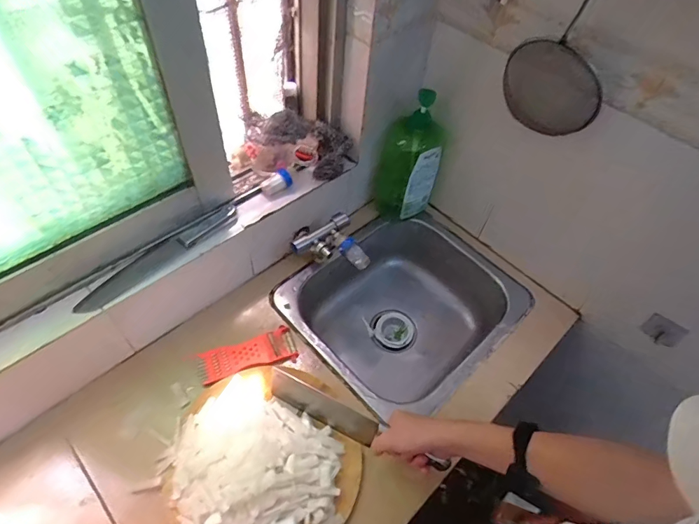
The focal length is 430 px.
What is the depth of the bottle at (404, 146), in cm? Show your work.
Edges: (428, 88), (394, 219)
Actual size ≈ 26.9 cm
Apparent size = sqrt((428 - 394)^2 + (219 - 88)^2) = 135 px
Depth = focal length * actual size / apparent size = 430 * 26.9 / 135 = 85.7 cm
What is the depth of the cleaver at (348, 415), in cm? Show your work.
Edges: (272, 376), (443, 471)
Actual size ≈ 30.0 cm
Apparent size = sqrt((443 - 272)^2 + (471 - 376)^2) = 196 px
Depth = focal length * actual size / apparent size = 430 * 30.0 / 196 = 65.8 cm
